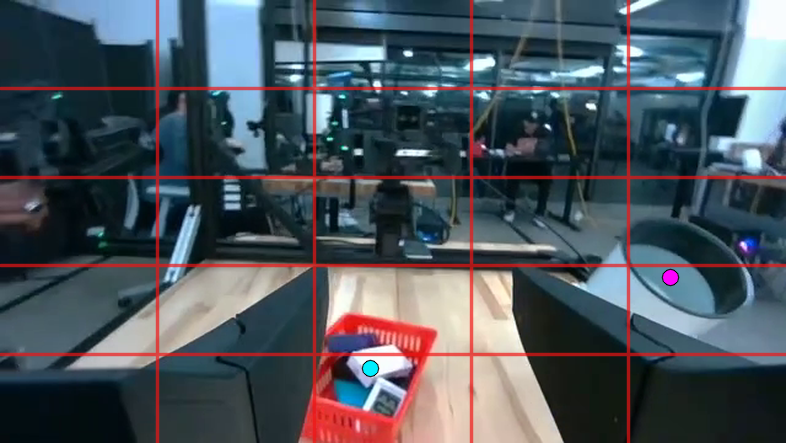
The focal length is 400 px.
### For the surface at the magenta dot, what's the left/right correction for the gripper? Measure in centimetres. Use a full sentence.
Compared with the fingertips, the surface at the magenta dot sits off to the side by 27.2 cm right.

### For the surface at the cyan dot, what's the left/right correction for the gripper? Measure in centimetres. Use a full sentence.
To be in line with the surface at the cyan dot, the fingertips should slide 3.1 cm left.

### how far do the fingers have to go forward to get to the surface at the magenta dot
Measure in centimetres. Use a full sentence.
The approach-axis offset between the TCP and the surface at the magenta dot is 25.8 cm.

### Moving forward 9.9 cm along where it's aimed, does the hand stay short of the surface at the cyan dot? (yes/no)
Yes.

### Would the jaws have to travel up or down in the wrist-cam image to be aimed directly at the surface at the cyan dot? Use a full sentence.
From the wrist cam's viewpoint, getting the tool on the surface at the cyan dot means going down.

